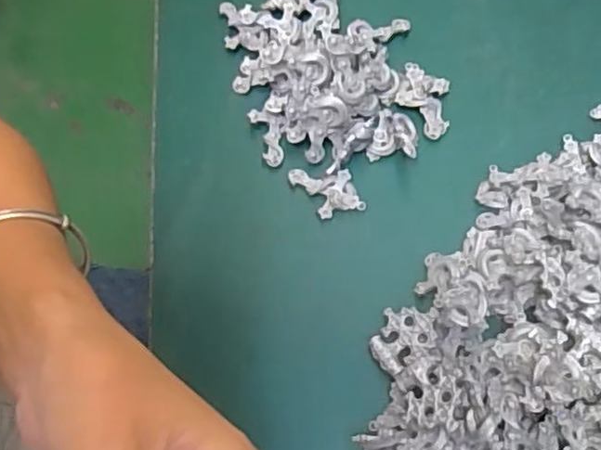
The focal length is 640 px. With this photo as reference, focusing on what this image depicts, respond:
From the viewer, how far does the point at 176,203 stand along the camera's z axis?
0.41 metres

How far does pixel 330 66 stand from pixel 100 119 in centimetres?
96.6

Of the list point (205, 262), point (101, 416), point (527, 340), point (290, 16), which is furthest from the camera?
point (290, 16)

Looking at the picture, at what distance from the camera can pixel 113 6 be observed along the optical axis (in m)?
1.37

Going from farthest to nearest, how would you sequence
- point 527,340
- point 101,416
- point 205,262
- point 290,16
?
point 290,16, point 205,262, point 527,340, point 101,416

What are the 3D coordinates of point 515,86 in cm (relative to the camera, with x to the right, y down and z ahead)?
(14.9, -9.6, 43.5)

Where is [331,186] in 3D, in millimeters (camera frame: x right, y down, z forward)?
(20, -25, 409)

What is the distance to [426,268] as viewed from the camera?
392mm

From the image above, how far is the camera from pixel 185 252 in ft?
1.33

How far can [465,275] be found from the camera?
372 millimetres

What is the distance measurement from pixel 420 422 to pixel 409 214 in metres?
0.13

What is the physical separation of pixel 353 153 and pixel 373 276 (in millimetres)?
82

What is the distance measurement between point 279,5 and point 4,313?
286mm

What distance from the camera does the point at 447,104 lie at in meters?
0.43

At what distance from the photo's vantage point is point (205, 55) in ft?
1.47

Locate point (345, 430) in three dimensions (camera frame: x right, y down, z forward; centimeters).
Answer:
(2.5, 11.5, 36.4)

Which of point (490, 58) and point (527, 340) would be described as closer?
point (527, 340)

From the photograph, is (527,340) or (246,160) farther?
(246,160)

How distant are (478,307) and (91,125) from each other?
1.08m

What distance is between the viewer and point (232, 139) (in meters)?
0.43

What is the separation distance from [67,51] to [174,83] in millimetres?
1009

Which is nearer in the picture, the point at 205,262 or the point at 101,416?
the point at 101,416

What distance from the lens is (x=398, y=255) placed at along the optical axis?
397 mm
